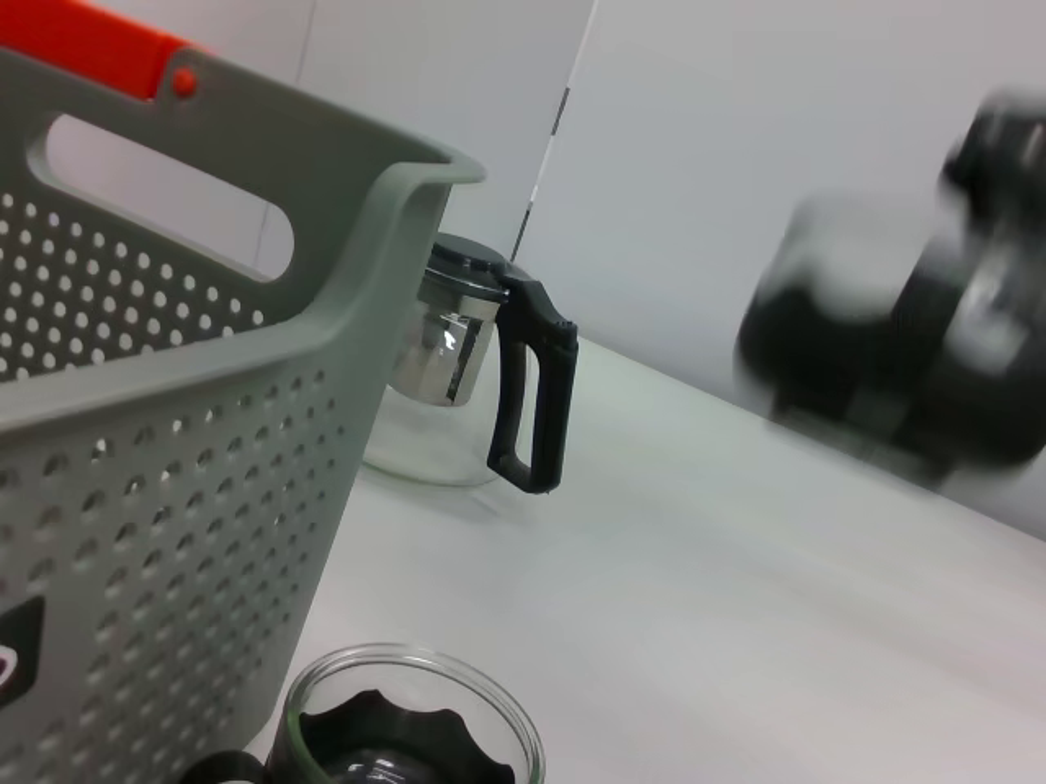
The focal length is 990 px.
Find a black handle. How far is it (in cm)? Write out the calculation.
Pixel: (531, 322)
Edge pixels: (527, 492), (540, 283)
Apparent size = sqrt((540 - 527)^2 + (492 - 283)^2) = 209 px
Actual size ≈ 10.8 cm
Distance = focal length * actual size / apparent size = 990 * 10.8 / 209 = 51.2 cm
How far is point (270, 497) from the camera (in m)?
0.244
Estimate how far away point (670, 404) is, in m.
0.815
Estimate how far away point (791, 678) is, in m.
0.464
